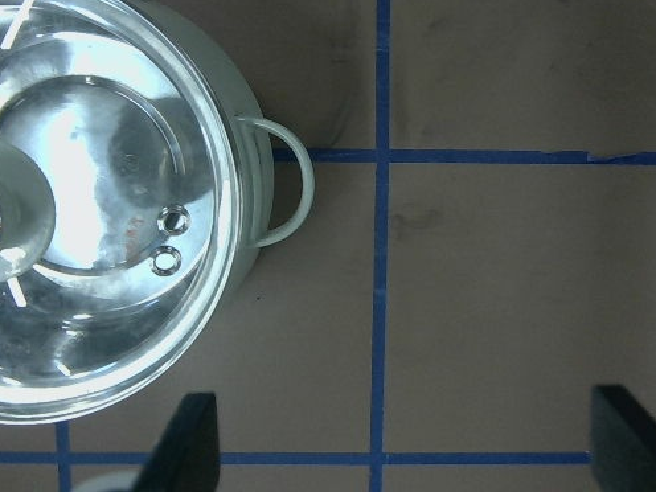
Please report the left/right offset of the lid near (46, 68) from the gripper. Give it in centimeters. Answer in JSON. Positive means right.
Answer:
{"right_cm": -20.7}
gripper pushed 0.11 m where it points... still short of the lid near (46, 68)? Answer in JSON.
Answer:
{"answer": true}
